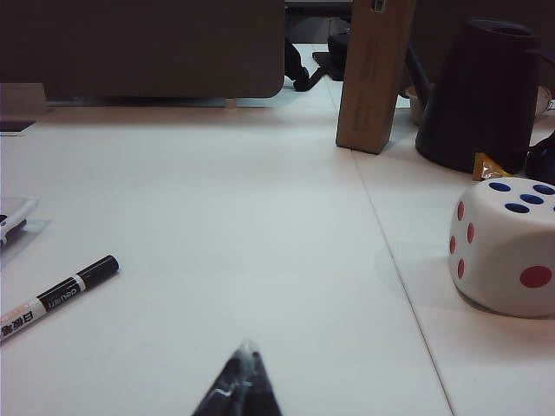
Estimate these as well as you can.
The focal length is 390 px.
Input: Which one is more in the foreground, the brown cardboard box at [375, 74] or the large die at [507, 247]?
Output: the large die
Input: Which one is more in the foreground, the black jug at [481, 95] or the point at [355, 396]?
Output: the point at [355, 396]
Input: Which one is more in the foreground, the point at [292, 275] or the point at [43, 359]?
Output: the point at [43, 359]
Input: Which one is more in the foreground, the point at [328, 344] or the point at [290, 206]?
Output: the point at [328, 344]
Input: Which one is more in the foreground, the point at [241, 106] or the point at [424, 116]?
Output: the point at [424, 116]
